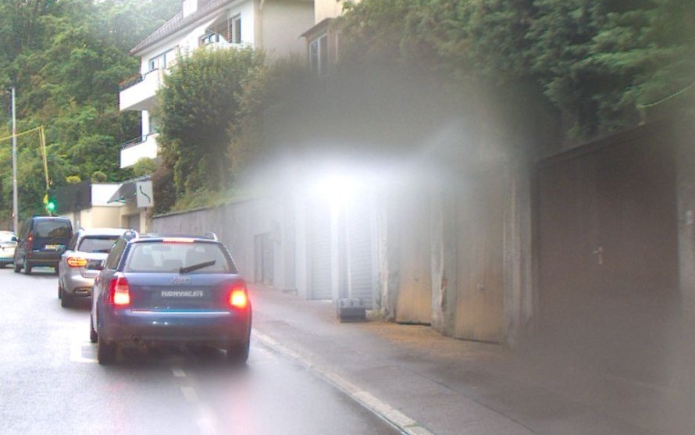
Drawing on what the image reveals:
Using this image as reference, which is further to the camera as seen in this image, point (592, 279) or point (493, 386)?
point (592, 279)

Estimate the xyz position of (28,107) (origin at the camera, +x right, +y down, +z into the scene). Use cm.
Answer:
(-1888, -622, 7344)

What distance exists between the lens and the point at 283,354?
15776mm

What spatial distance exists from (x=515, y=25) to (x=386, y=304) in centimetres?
1032

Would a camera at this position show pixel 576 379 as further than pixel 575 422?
Yes

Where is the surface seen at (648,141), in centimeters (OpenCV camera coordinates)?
(263, -63, 1140)

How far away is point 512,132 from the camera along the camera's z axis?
41.3 ft

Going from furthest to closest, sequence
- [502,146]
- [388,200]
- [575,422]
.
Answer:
[388,200], [502,146], [575,422]

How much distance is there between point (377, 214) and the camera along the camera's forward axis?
21.3 metres

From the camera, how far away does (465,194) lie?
56.8 ft

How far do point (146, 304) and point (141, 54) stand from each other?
51.2m

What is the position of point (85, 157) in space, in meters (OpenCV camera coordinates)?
(-13.98, -3.08, 66.47)

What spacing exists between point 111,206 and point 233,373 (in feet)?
140

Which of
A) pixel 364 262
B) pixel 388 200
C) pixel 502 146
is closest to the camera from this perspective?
pixel 502 146

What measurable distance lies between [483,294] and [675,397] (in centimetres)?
605

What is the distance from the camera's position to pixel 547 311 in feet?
46.4

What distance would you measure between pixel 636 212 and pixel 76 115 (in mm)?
58149

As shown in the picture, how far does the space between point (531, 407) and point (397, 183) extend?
9.65m

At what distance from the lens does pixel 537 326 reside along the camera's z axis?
1418cm

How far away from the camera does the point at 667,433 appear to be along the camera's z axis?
9029 millimetres

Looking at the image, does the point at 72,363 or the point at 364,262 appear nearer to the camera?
the point at 72,363

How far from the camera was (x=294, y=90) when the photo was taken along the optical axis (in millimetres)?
36847

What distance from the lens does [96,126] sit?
6770 cm
